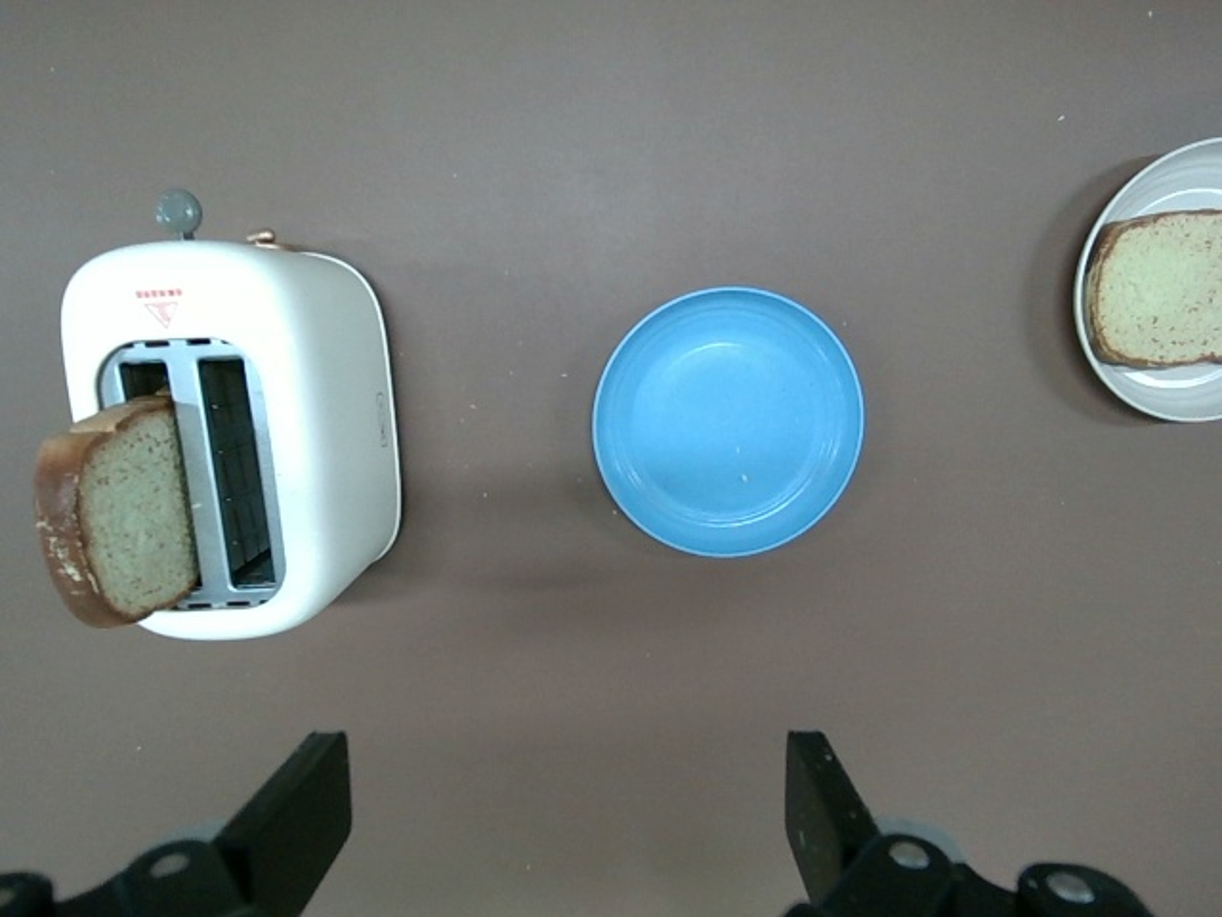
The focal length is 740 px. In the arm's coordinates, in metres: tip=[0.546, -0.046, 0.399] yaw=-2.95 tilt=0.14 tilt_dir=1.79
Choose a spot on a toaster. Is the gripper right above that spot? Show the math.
Toaster: pixel (260, 333)
Going straight down, the gripper lands at: (601, 433)
Error right in the image ≈ -0.175 m
Error up in the image ≈ 0.083 m
Image right, in the arm's axes = (cos(yaw), sin(yaw)) = (cos(-2.95), sin(-2.95)) = (-0.982, -0.190)
Image up, in the arm's axes = (-sin(yaw), cos(yaw)) = (0.190, -0.982)
Move = error right * image right + error up * image up = -0.175 * (-0.982, -0.190) + 0.083 * (0.190, -0.982) = (0.188, -0.048) m
New position = tip + move = (0.546, -0.046) + (0.188, -0.048) = (0.734, -0.094) m
Length of the move = sqrt(0.188^2 + (-0.048)^2) = 0.194 m
Lined up (within 0.02 m)? 0.194 >= 0.02, so no
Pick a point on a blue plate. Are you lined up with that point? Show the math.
Blue plate: pixel (728, 402)
Going straight down, the gripper lands at: (601, 433)
Error right in the image ≈ 0.095 m
Error up in the image ≈ 0.020 m
Image right, in the arm's axes = (cos(yaw), sin(yaw)) = (cos(-2.95), sin(-2.95)) = (-0.982, -0.190)
Image up, in the arm's axes = (-sin(yaw), cos(yaw)) = (0.190, -0.982)
Move = error right * image right + error up * image up = 0.095 * (-0.982, -0.190) + 0.020 * (0.190, -0.982) = (-0.089, -0.038) m
New position = tip + move = (0.546, -0.046) + (-0.089, -0.038) = (0.457, -0.084) m
Length of the move = sqrt((-0.089)^2 + (-0.038)^2) = 0.097 m
Lined up (within 0.02 m)? 0.097 >= 0.02, so no
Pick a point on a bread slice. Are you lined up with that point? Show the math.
Bread slice: pixel (111, 507)
Going straight down, the gripper lands at: (601, 433)
Error right in the image ≈ -0.231 m
Error up in the image ≈ 0.004 m
Image right, in the arm's axes = (cos(yaw), sin(yaw)) = (cos(-2.95), sin(-2.95)) = (-0.982, -0.190)
Image up, in the arm's axes = (-sin(yaw), cos(yaw)) = (0.190, -0.982)
Move = error right * image right + error up * image up = -0.231 * (-0.982, -0.190) + 0.004 * (0.190, -0.982) = (0.228, 0.040) m
New position = tip + move = (0.546, -0.046) + (0.228, 0.040) = (0.774, -0.006) m
Length of the move = sqrt(0.228^2 + 0.040^2) = 0.231 m
Lined up (within 0.02 m)? 0.231 >= 0.02, so no
